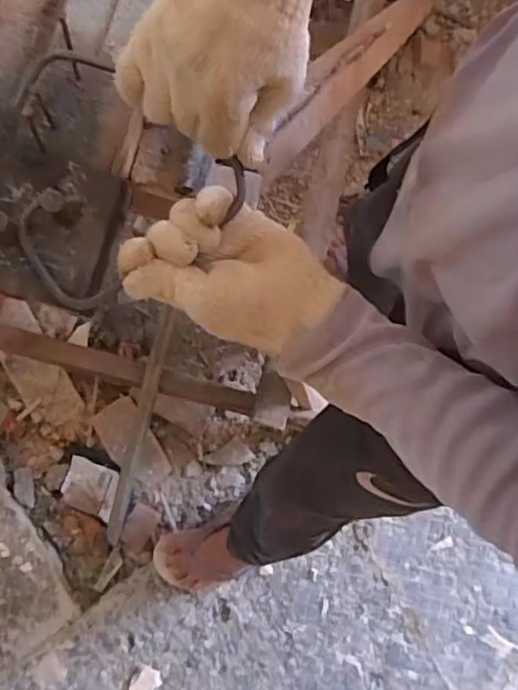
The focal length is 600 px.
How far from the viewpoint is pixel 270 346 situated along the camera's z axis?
0.383 m

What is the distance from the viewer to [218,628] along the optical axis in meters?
1.161

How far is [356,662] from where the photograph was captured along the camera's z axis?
1171 mm

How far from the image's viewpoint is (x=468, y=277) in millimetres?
330

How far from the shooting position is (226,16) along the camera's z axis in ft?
1.031

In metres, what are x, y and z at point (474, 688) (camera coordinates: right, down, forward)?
(0.377, 0.590, 1.181)

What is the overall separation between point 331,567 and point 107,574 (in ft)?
1.400

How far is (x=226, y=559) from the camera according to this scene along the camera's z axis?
1.124 m

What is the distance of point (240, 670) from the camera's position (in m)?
1.154

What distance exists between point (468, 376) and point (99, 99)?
1.050ft

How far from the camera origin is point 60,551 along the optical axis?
120.3cm

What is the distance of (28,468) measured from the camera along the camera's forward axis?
1.211 metres

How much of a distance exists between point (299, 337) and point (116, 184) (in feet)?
0.559

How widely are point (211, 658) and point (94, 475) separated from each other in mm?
387

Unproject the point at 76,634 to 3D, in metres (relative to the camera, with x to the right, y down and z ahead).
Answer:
(-0.334, 0.506, 1.145)

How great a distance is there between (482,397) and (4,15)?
1.468 ft

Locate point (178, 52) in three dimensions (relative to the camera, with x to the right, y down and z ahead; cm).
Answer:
(-4.6, -17.0, 32.1)
